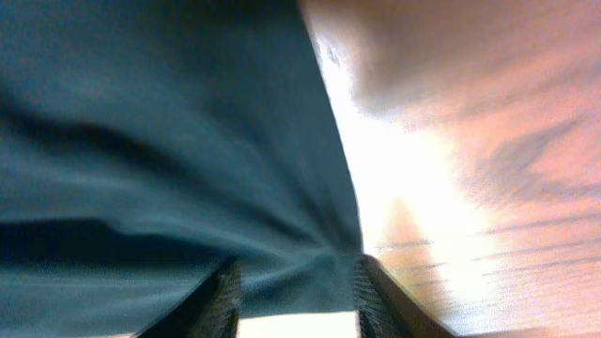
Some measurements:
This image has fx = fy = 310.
| horizontal and vertical end effector correction for the fabric at (x=174, y=170) | 2.0 inches to the left and 0.7 inches up |
